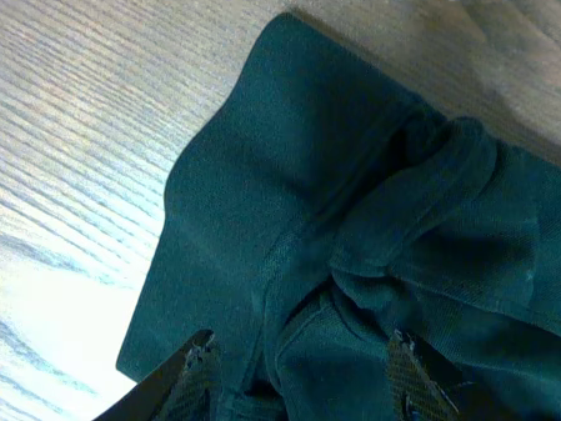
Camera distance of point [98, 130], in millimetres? Approx. 197 millimetres
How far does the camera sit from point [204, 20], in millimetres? Approx. 185 millimetres
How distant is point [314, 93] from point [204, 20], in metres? Approx. 0.060 metres
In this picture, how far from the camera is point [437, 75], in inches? Approx. 7.1 inches
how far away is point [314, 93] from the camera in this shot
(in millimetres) Approx. 179 millimetres
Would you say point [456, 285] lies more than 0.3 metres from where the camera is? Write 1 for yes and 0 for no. 0
